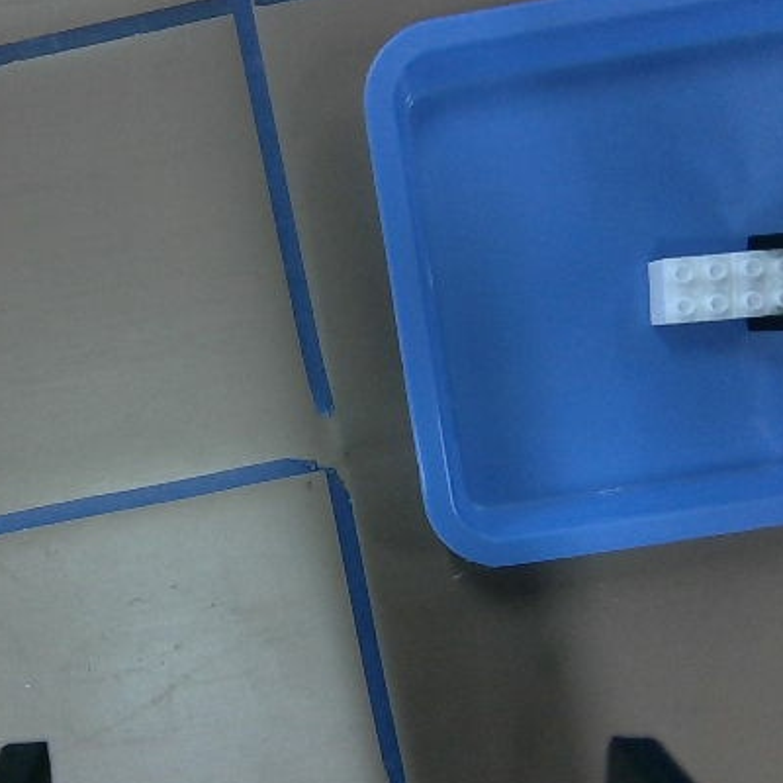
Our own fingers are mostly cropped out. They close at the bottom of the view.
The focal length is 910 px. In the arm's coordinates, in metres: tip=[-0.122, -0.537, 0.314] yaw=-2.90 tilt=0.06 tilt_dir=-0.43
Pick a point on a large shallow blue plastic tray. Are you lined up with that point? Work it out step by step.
Large shallow blue plastic tray: pixel (564, 141)
Where the gripper would land: (317, 492)
Offset right in the image ≈ 0.126 m
Offset up in the image ≈ 0.179 m
Image right, in the arm's axes = (cos(yaw), sin(yaw)) = (cos(-2.90), sin(-2.90)) = (-0.971, -0.239)
Image up, in the arm's axes = (-sin(yaw), cos(yaw)) = (0.239, -0.971)
Move = offset right * image right + offset up * image up = 0.126 * (-0.971, -0.239) + 0.179 * (0.239, -0.971) = (-0.080, -0.204) m
Target = tip + move = (-0.122, -0.537) + (-0.080, -0.204) = (-0.202, -0.741) m
Distance to move = sqrt((-0.080)^2 + (-0.204)^2) = 0.219 m
Lined up (within 0.02 m)? 0.219 >= 0.02, so no
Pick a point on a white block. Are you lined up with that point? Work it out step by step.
White block: pixel (735, 284)
Where the gripper would land: (317, 492)
Offset right in the image ≈ 0.204 m
Offset up in the image ≈ 0.104 m
Image right, in the arm's axes = (cos(yaw), sin(yaw)) = (cos(-2.90), sin(-2.90)) = (-0.971, -0.239)
Image up, in the arm's axes = (-sin(yaw), cos(yaw)) = (0.239, -0.971)
Move = offset right * image right + offset up * image up = 0.204 * (-0.971, -0.239) + 0.104 * (0.239, -0.971) = (-0.173, -0.150) m
Target = tip + move = (-0.122, -0.537) + (-0.173, -0.150) = (-0.295, -0.687) m
Distance to move = sqrt((-0.173)^2 + (-0.150)^2) = 0.229 m
Lined up (within 0.02 m)? 0.229 >= 0.02, so no
